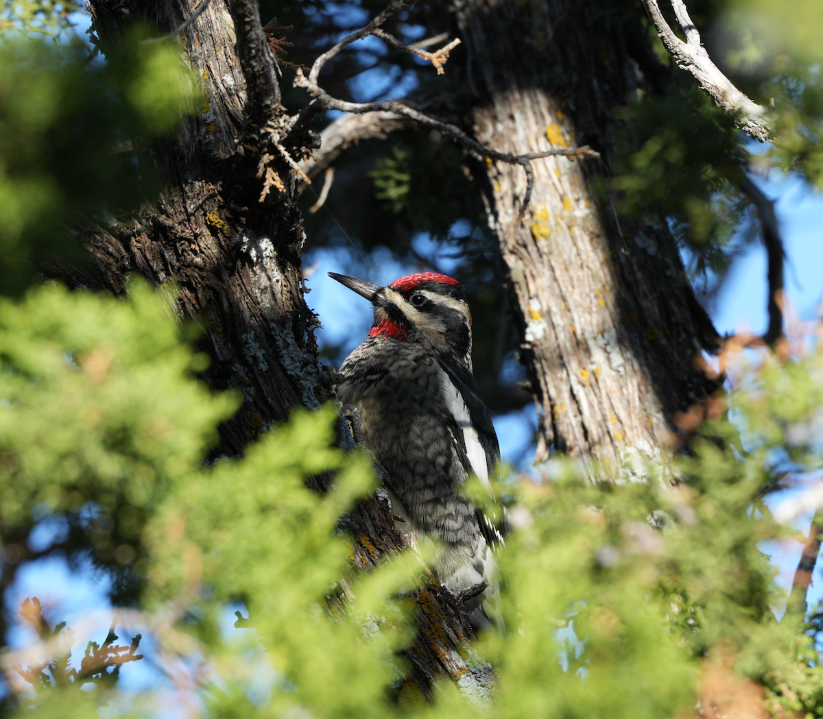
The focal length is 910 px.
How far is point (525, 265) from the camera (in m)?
0.41
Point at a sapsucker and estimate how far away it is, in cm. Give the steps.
Pixel: (427, 420)
Edge pixels: (395, 282), (474, 623)
Span in the image = sqrt((474 - 395)^2 + (623 - 282)^2) = 350 px
True span: about 14.5 cm
Distance from the camera = focal length * true span / span in the image = 910 * 14.5 / 350 = 37.7 cm
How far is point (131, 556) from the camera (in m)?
0.22
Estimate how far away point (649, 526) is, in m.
0.34
